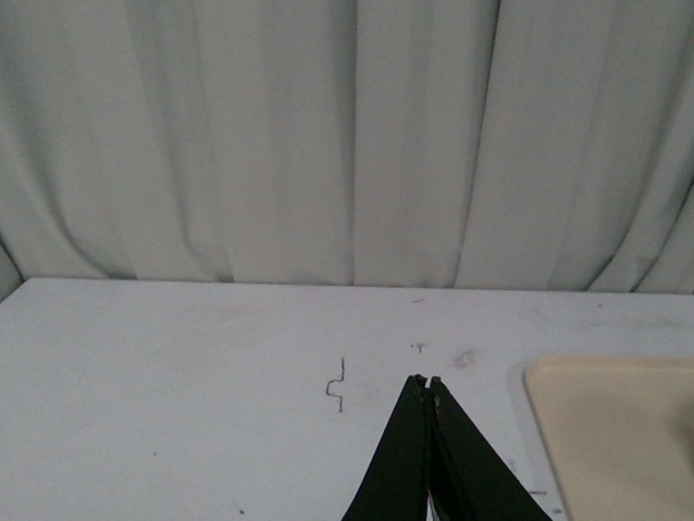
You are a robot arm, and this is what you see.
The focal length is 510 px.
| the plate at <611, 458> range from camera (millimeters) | 389 |
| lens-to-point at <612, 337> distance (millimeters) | 524 |
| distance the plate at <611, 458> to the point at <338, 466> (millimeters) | 215 |
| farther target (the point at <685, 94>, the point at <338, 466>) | point at <685, 94> |
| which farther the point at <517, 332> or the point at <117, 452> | point at <517, 332> |
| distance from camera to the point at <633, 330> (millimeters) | 535 |
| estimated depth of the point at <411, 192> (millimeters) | 526 |
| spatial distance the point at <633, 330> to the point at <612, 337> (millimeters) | 31 |
